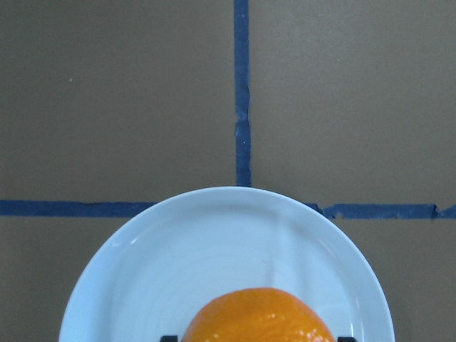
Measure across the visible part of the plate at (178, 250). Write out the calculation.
True size ≈ 16.4 cm
Edge pixels: (88, 264), (368, 264)
Apparent size = 368 - 88 = 280 px
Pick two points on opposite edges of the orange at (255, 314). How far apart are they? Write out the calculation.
True size ≈ 6.4 cm
Edge pixels: (197, 314), (317, 314)
Apparent size = 317 - 197 = 120 px
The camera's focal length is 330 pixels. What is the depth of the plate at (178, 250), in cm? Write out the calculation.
Distance = focal length * true size / apparent size = 330 * 16.4 / 280 = 19.3 cm
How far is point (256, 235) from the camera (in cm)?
20.4
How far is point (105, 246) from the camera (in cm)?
19.2
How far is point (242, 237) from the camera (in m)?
0.204
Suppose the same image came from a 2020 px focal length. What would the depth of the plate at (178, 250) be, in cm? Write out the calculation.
Distance = focal length * true size / apparent size = 2020 * 16.4 / 280 = 118.3 cm
